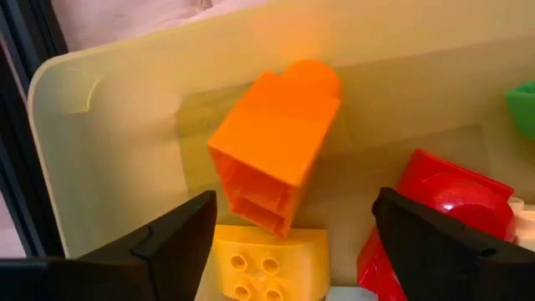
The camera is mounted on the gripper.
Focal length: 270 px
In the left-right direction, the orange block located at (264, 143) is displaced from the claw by 1.2 cm left.
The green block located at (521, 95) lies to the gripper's right.
